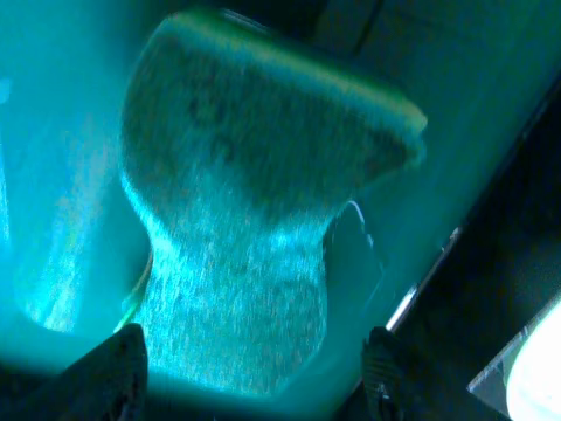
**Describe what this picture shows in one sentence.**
A sponge with curved-in sides lies on a smooth blue-green surface, with dark gripper tips at the bottom edge and a bright white object partly in view.

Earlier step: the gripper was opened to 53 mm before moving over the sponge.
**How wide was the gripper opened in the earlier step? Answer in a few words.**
53 mm

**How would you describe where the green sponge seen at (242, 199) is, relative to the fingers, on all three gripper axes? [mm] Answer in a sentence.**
The end effector reaches the green sponge seen at (242, 199) with its fingertips after moving 2 millimeters to the left, 32 millimeters up and 17 millimeters forward.

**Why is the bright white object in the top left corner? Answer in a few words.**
It's at the lower right instead.

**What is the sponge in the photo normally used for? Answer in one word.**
Cleaning

